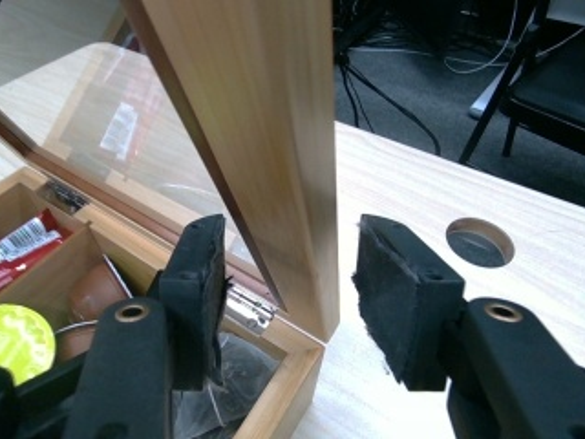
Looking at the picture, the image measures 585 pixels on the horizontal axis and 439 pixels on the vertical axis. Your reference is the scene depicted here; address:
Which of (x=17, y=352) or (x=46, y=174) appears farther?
(x=46, y=174)

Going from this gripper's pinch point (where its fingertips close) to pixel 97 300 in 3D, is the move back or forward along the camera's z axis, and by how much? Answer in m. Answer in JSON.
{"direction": "forward", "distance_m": 0.098}

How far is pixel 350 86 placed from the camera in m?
1.662

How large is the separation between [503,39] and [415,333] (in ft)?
7.027

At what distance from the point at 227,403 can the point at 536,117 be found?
0.940m

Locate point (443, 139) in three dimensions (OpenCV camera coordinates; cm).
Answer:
(52.6, -28.0, 144.5)

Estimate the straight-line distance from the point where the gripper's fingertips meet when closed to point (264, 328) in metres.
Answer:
0.085

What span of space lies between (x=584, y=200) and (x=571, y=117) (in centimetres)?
55.7

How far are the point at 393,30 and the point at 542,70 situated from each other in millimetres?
1223

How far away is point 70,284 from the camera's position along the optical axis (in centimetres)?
22.4

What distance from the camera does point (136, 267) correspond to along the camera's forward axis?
0.214 meters

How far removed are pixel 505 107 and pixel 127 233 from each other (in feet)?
3.071

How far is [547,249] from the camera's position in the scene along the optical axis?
0.322 meters

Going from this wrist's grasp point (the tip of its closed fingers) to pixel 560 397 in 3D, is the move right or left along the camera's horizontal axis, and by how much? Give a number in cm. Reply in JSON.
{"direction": "right", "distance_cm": 3.4}

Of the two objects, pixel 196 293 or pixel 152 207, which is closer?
pixel 196 293

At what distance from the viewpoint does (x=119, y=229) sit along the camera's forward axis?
21.9cm

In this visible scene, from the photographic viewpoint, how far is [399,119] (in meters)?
1.522

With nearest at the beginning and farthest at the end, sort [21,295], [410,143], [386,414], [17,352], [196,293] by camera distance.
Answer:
[196,293], [17,352], [21,295], [386,414], [410,143]

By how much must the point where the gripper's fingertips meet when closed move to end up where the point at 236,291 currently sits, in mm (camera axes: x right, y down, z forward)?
(-26, 29, 82)

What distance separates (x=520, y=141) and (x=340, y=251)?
1.392m

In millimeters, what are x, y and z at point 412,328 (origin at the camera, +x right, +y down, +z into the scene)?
(21, 20, 74)

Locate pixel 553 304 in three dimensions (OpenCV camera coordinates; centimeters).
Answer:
(17.8, 5.9, 28.9)

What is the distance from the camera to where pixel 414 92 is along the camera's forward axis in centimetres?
164.5

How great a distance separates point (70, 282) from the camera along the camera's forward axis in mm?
223

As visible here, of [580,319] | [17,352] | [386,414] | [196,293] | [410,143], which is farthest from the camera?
[410,143]

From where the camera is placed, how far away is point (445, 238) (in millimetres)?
324

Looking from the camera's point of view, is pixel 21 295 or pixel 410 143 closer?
pixel 21 295
